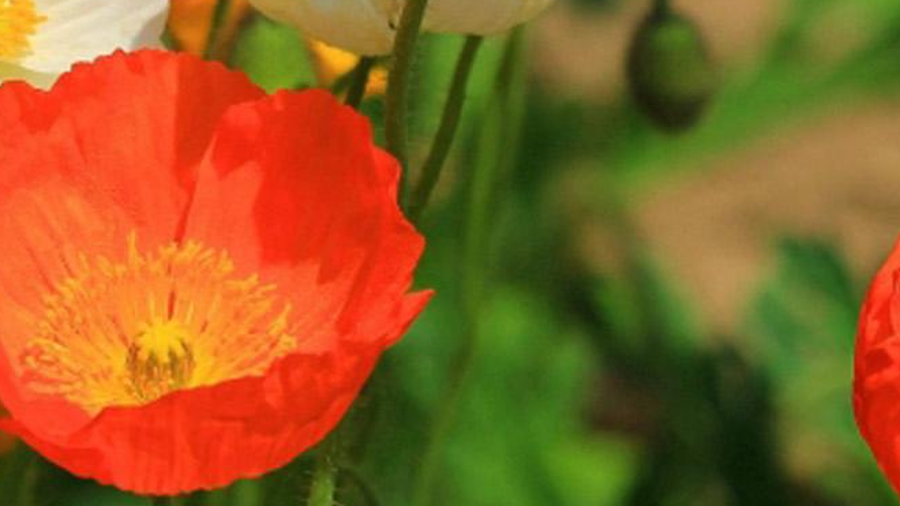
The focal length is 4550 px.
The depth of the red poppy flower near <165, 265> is sixty-six centimetres.
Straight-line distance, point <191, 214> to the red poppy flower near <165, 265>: one centimetre.
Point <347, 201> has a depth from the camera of sixty-five centimetres.
